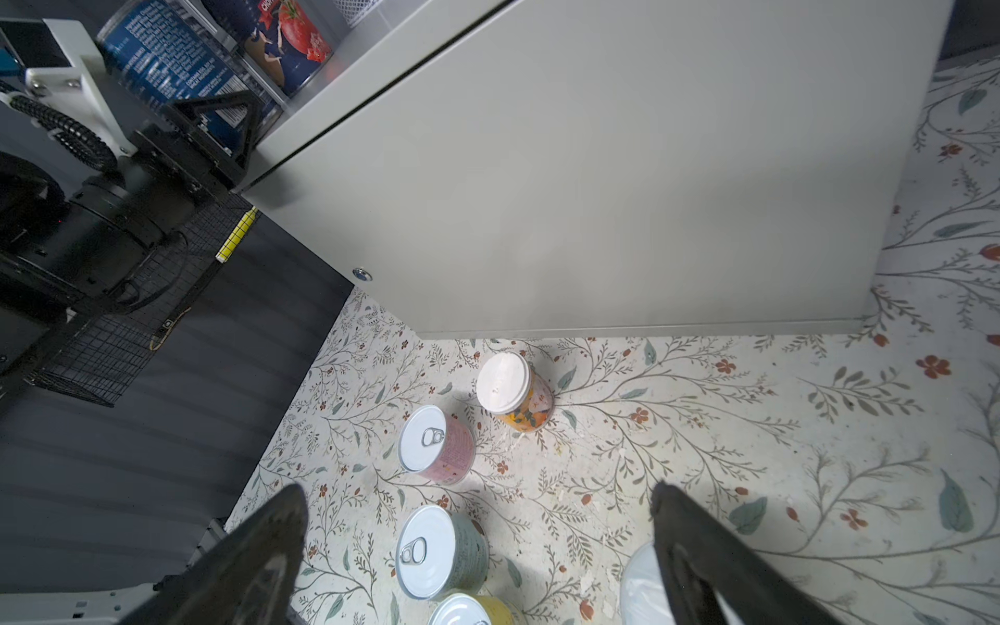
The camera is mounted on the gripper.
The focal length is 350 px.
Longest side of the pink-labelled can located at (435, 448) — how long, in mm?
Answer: about 94 millimetres
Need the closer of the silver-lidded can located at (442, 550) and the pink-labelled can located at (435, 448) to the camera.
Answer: the silver-lidded can
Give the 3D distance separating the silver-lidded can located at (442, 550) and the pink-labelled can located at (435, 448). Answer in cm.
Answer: about 9.5 centimetres
